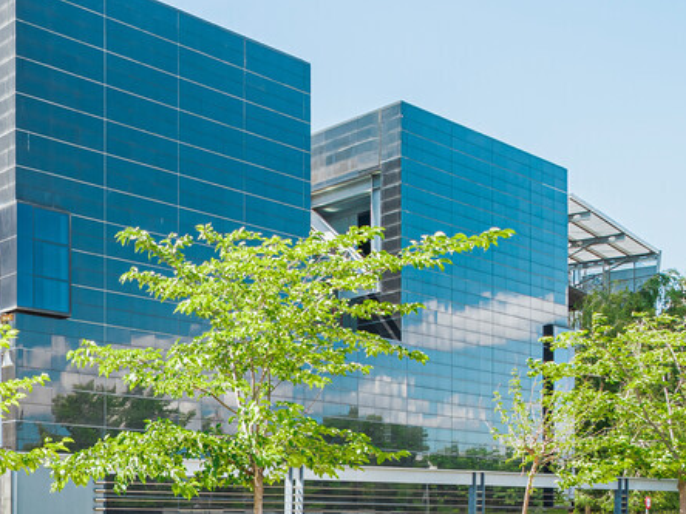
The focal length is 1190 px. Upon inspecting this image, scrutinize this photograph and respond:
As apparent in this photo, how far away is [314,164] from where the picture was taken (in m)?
43.2

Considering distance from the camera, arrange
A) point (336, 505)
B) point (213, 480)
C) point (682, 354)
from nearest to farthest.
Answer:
1. point (213, 480)
2. point (682, 354)
3. point (336, 505)

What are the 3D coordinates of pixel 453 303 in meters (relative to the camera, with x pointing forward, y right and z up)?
(41.62, 3.80, -1.61)

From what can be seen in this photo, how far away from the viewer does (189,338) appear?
28.7 m

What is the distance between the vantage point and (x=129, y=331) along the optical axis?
27.4 m

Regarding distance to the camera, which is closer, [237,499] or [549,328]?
[237,499]

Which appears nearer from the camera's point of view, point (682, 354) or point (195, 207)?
point (682, 354)

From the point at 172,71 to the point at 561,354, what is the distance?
22690 millimetres

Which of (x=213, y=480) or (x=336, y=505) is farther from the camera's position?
(x=336, y=505)

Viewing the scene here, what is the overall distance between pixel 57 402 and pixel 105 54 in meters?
8.53

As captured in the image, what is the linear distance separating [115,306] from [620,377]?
1122cm

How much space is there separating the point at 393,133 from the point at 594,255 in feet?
58.7

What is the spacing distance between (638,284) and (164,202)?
2986 centimetres

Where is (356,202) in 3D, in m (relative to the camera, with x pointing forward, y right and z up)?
(42.05, 0.45, 1.90)

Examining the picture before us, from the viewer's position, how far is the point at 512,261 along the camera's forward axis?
4466 cm

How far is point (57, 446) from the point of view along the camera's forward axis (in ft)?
45.1

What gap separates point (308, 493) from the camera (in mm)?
28531

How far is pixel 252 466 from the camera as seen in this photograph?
628 inches

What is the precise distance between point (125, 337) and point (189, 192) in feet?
14.7

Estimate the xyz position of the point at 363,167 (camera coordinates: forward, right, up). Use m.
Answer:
(40.54, 0.69, 3.04)

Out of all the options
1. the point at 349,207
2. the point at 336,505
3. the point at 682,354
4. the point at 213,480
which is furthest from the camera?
the point at 349,207

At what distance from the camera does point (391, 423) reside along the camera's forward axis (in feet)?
128

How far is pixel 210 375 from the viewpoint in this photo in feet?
55.6
